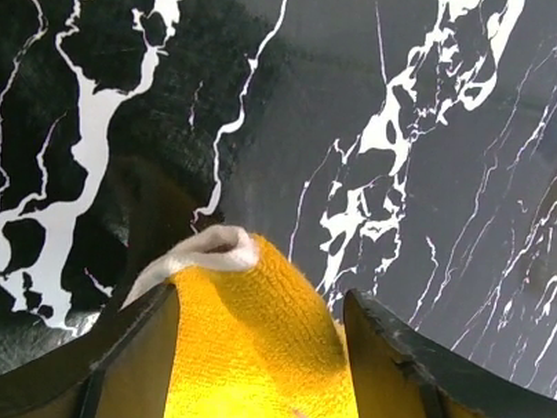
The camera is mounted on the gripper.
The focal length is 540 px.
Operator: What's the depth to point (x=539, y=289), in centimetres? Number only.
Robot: 32
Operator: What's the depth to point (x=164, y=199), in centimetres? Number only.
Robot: 14
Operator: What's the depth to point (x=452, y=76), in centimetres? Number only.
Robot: 20
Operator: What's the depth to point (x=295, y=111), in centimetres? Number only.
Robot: 16
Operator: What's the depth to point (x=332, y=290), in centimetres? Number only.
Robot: 20
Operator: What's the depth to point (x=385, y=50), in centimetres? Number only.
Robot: 17
